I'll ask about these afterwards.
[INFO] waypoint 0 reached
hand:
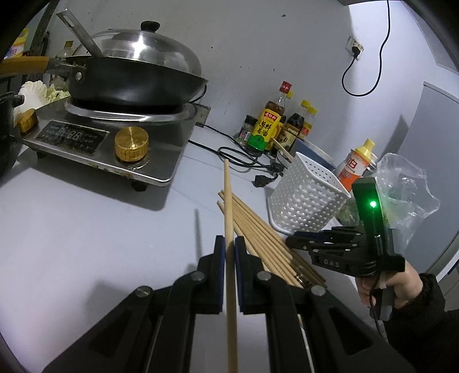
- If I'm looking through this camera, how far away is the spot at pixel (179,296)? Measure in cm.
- 6.4 cm
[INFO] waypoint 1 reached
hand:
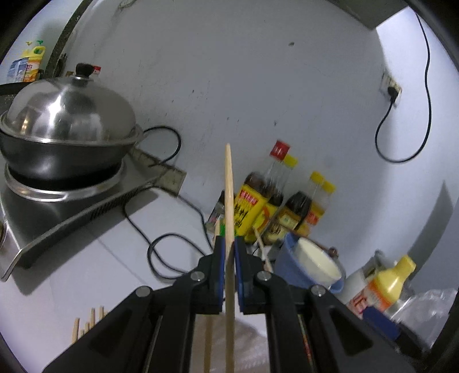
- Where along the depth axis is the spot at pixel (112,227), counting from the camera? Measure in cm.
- 28.1 cm
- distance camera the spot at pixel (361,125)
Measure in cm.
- 35.0 cm
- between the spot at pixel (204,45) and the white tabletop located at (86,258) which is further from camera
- the spot at pixel (204,45)
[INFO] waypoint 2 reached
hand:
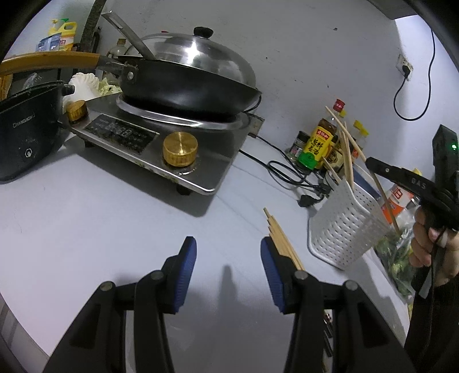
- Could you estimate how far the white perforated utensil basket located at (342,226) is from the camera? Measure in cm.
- 21.0 cm
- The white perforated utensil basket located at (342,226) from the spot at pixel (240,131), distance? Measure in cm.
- 24.6 cm
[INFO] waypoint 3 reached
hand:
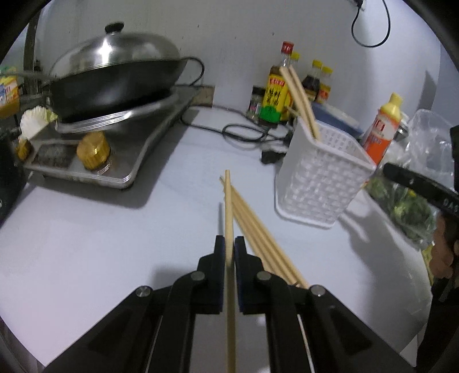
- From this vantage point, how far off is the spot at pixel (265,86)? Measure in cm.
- 48.3 cm
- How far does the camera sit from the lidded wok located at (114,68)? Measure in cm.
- 14.4 cm
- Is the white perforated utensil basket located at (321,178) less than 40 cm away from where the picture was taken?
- yes
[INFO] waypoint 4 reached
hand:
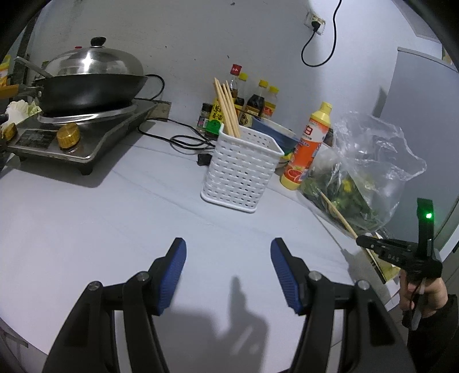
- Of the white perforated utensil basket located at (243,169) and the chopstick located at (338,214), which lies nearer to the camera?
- the white perforated utensil basket
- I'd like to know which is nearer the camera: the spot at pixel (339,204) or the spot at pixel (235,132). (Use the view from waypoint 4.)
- the spot at pixel (235,132)
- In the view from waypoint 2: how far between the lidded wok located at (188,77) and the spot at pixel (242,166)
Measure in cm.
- 23.8 cm
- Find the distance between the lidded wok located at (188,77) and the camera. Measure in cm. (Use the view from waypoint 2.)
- 19.1 cm
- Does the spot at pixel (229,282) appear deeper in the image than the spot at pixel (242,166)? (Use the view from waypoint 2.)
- no
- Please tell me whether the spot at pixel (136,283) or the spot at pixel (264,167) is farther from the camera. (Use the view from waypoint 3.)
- the spot at pixel (264,167)
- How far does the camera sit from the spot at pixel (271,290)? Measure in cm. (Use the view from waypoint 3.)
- 6.9 cm
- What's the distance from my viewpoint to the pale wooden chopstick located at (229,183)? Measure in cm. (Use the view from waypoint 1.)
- 16.9 cm
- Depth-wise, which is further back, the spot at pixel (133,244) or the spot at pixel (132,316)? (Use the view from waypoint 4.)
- the spot at pixel (133,244)
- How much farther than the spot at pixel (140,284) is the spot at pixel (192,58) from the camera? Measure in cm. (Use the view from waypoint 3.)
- 27.7 cm
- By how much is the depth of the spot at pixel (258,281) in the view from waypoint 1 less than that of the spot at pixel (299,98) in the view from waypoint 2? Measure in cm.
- 41.9 cm
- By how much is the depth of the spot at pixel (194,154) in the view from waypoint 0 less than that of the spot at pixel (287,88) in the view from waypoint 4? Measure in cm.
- 18.6 cm
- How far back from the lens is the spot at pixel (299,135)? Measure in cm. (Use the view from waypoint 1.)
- 39.6 cm
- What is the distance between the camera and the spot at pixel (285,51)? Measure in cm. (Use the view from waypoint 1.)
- 32.3 cm
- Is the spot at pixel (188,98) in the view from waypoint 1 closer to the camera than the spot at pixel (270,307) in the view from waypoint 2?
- no
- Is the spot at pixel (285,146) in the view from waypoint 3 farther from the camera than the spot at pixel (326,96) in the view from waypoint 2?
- no
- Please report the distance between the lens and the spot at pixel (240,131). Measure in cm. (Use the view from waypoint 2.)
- 32.4 cm
